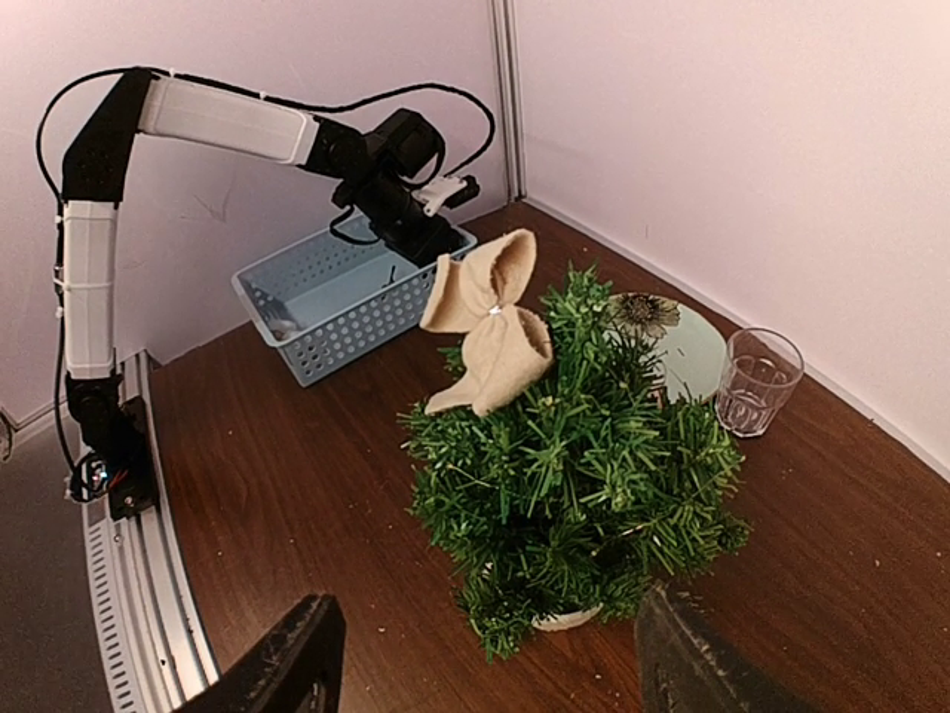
does the tree fall within 0.054 m of gripper tips Answer: nope
Move the end effector until it points at the bow — how far in each direction, sideways and vertical? Answer: 0.000 m left and 0.003 m up in the gripper frame.
How much more forward travel do the fingers need to be level with the bow? Answer: That'd be 0.163 m.
